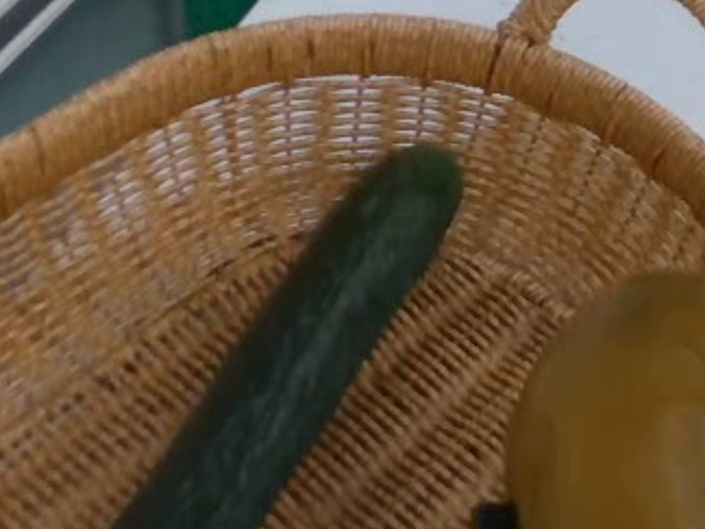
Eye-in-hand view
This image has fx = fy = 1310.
**I want to know how far the point at (88, 35) is from the camera. No need to be exact.**
0.79 m.

**From where this photo was taken, how far away is the long dark green cucumber at (192, 499)? No need to be exact.**
Depth: 0.36 m.

**Could you work out the distance between the point at (666, 401) and the point at (44, 212)? No need to be exact.**
approx 0.33 m

**Which is further into the scene, the point at (44, 212) or the point at (653, 77)?**
The point at (653, 77) lies farther out.

**which one closer to camera, the point at (684, 183) or the point at (666, 401)?**
It's the point at (666, 401).

**From the camera, how far is the point at (105, 458)? No need to be exact.**
It's roughly 0.44 m from the lens.

